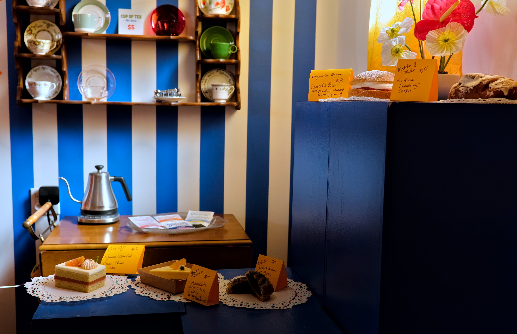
- Does the brioche bun with cream fall at a range of less than 1 m from the camera? (Y/N)
- N
- Which of these is closer to the viewer: the stainless steel gooseneck kettle or the cheesecake slice near 171,272? Use a full sentence.
- Checking the stainless steel gooseneck kettle against the cheesecake slice near 171,272, the one with less depth is the cheesecake slice.
- I want to know how far the handwritten menu card near 415,81 is from the camera. (Unit: m) Use a full sentence.
- Seen from the camera, the handwritten menu card near 415,81 lies at a depth of 1.16 m.
- Please tell me the depth of the layered cake slice near 80,275 as seen from the camera. (Unit: m) Use a full sentence.
- From where the picture was taken, the layered cake slice near 80,275 is about 1.41 m away.
